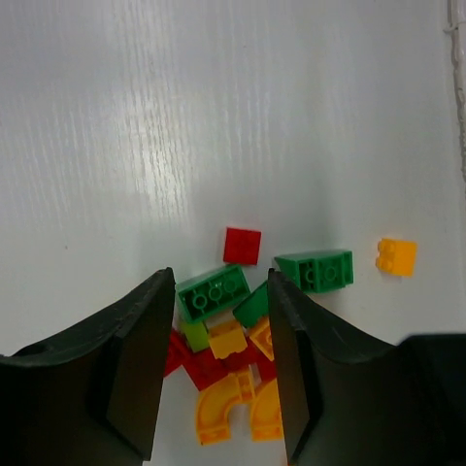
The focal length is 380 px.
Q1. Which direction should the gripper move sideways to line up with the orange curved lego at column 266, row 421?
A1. Right.

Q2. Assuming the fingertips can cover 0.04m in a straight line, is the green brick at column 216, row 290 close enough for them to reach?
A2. Yes.

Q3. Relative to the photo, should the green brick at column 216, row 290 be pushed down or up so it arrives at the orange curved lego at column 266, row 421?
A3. Down.

